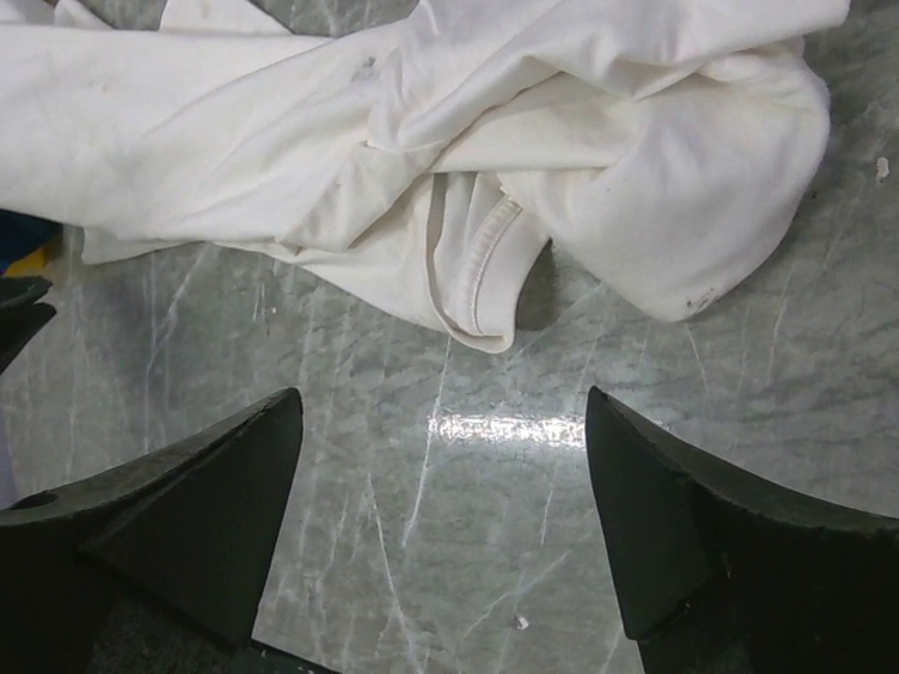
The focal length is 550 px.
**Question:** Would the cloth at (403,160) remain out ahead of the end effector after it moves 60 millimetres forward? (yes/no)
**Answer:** yes

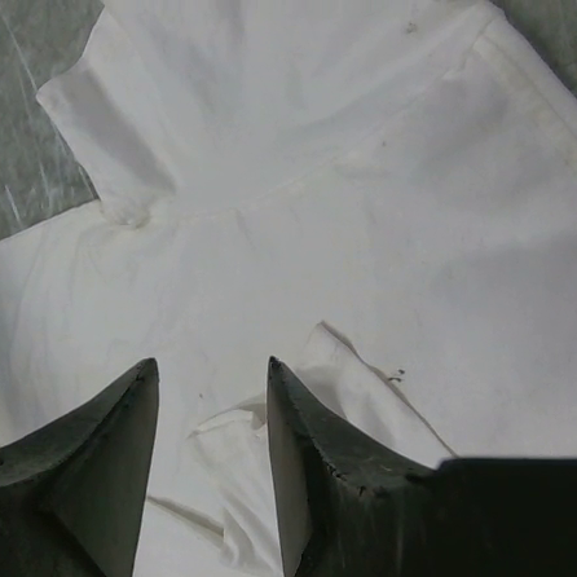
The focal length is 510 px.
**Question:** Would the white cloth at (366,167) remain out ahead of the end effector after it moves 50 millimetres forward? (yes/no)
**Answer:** yes

